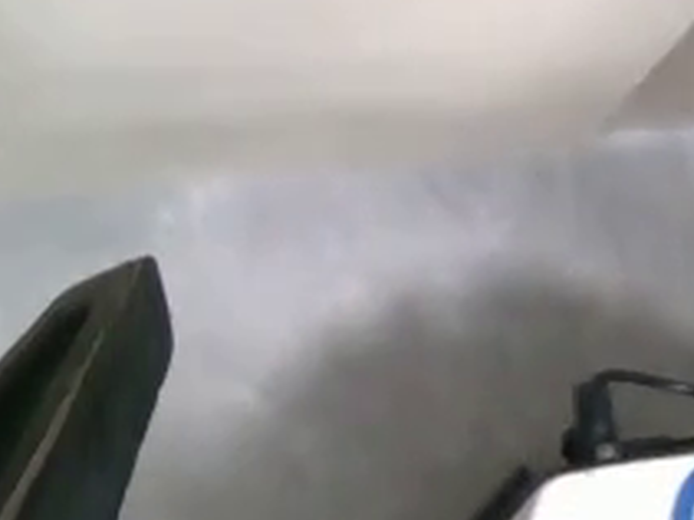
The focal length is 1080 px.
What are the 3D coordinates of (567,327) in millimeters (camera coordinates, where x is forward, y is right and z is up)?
(852, 177, -54)

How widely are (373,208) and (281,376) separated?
14.9cm

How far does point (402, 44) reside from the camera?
50.5 cm

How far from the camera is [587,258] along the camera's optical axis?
86.1 cm

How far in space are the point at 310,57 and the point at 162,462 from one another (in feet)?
1.360

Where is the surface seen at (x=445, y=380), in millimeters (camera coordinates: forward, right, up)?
(842, 78, -95)

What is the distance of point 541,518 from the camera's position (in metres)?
0.591

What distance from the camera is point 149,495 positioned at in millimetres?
817

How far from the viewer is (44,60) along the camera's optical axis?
0.486 m

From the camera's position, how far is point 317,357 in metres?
0.839

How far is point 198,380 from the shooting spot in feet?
2.724

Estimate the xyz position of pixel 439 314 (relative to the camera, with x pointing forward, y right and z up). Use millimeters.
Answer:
(848, 73, -43)

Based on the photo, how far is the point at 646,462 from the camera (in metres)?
0.595

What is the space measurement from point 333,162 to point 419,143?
5.7cm

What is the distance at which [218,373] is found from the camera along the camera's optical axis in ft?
2.734
